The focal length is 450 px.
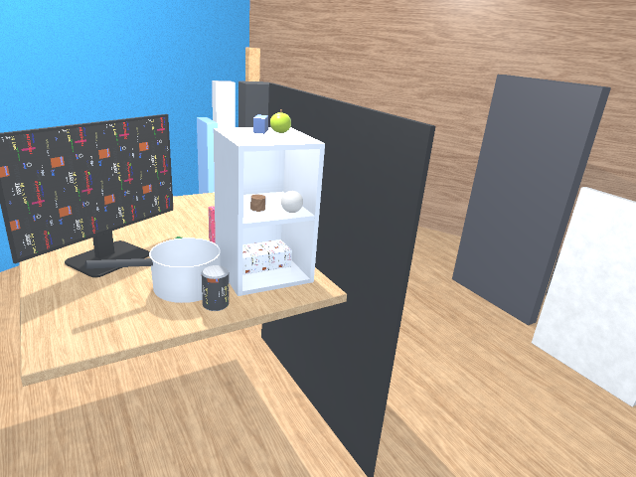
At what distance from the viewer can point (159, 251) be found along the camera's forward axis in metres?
1.370

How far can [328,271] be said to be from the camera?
192.6 centimetres

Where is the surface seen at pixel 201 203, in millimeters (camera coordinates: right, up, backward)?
(-529, 160, -2045)

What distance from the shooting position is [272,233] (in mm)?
1595

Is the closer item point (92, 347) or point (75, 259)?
point (92, 347)

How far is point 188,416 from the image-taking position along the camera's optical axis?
2122mm

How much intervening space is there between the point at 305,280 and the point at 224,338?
1429 millimetres

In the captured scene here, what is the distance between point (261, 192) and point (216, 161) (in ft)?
0.660

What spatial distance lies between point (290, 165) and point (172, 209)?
1.678ft

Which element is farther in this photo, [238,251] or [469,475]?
[469,475]

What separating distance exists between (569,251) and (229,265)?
2.082 meters

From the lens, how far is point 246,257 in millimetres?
1417

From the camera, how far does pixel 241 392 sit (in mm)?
2296

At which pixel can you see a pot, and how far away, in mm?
(173, 277), 1253 mm

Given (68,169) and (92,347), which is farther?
(68,169)

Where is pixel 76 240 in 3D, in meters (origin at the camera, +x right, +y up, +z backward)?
(-0.733, -0.008, -1.368)

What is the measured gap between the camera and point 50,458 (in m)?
1.866

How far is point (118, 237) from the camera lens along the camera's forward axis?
1.655 meters

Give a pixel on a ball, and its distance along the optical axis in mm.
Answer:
(291, 201), 1323 mm

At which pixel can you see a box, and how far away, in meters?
(265, 256), 1.449 meters

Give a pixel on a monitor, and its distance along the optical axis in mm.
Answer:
(83, 187), 1343 mm
